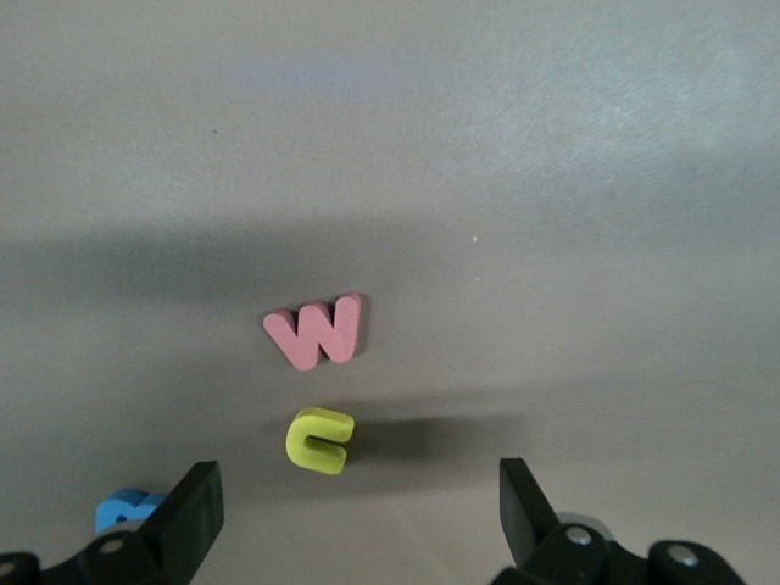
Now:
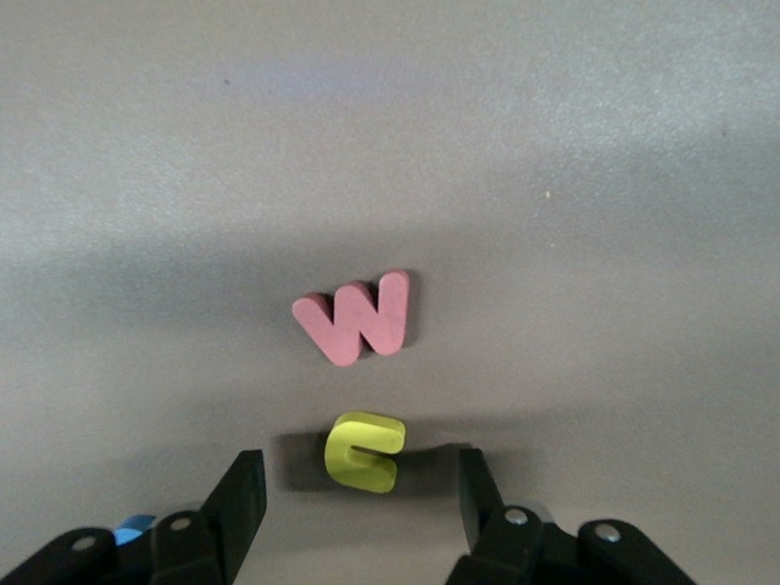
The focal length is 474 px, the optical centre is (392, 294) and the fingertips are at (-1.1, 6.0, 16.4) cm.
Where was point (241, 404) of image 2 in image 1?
[217, 396]
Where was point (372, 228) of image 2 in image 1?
[337, 242]
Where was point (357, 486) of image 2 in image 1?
[312, 468]
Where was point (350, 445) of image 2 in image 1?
[307, 435]
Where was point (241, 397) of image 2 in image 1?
[217, 391]
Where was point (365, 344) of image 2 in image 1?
[322, 353]
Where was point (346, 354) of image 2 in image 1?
[307, 360]
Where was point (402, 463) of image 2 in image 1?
[351, 448]
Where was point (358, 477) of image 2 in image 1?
[313, 461]
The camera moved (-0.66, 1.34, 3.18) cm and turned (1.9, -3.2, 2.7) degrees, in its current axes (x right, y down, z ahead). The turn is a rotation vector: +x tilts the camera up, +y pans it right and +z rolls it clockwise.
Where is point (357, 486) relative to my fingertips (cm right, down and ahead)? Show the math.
In image 1: (312, 468)
Lens distortion: small, but the shift is too small to rely on once the turn is undone
Depth by eye ≈ 15.4 cm
Right of the camera = (x − centre x) × depth ÷ focal length = (357 − 392) × 15.4 ÷ 474 = -1.1 cm
Down from the camera = (y − centre y) × depth ÷ focal length = (486 − 294) × 15.4 ÷ 474 = 6.2 cm
Offset = (right, down, depth) − fingertips = (-1.1, 6.2, 15.4) − (-1.1, 6.0, 16.4) = (0.0, 0.2, -1.0) cm
If I closed now, would that point be between the fingertips? yes
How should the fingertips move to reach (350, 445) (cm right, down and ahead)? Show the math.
In image 1: (307, 435)
Lens distortion: small
Without the rotation = (307, 435) rotated by (-1.9, 3.2, -2.7) degrees = (340, 454)
Parallax in x = 340 − 350 = -10 px
Pixels from centre = 340 − 392 = -52 px
Depth = (focal length × move right − pixels from centre × move ahead) ÷ parallax = (474 × (-0.66) − (-52) × 3.18) ÷ (-10) = (-312.84 − (-165.36)) ÷ (-10) = -147.48 ÷ (-10) = 14.7 cm
Right of the camera = (x − centre x) × depth ÷ focal length = (350 − 392) × 14.7 ÷ 474 = -1.3 cm
Down from the camera = (y − centre y) × depth ÷ focal length = (445 − 294) × 14.7 ÷ 474 = 4.7 cm
Offset = (right, down, depth) − fingertips = (-1.3, 4.7, 14.7) − (-1.1, 6.0, 16.4) = (-0.2, -1.3, -1.7) cm
If I closed now, would that point be between the fingertips? maybe
